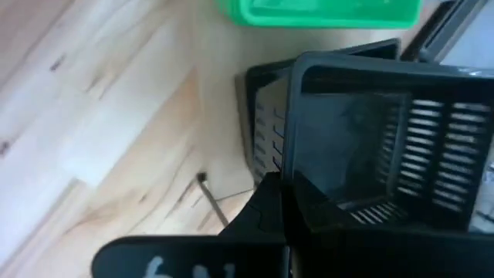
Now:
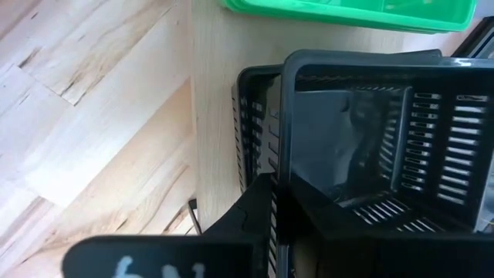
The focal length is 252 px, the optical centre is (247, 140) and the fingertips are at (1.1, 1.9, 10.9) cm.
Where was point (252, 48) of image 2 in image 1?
[249, 50]
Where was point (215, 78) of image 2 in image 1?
[221, 75]
